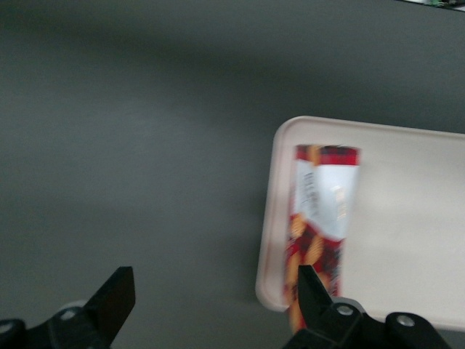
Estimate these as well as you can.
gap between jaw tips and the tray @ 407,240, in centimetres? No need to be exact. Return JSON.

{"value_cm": 34}

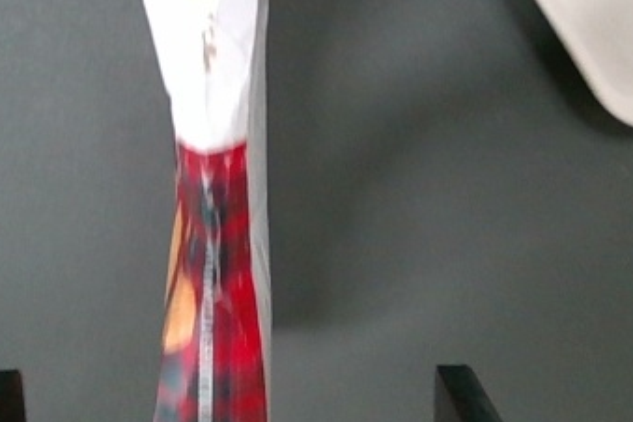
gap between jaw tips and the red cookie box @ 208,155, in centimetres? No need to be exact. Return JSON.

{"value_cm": 6}

